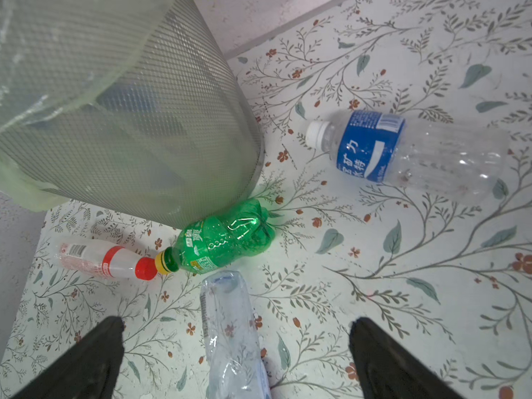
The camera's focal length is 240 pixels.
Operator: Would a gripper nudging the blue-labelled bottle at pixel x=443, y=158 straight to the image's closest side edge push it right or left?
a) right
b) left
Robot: a)
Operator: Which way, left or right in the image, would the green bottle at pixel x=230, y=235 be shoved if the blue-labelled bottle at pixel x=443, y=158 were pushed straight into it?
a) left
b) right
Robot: a)
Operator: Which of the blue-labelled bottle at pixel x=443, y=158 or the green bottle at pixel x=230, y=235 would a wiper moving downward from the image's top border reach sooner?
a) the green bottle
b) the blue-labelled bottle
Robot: b)
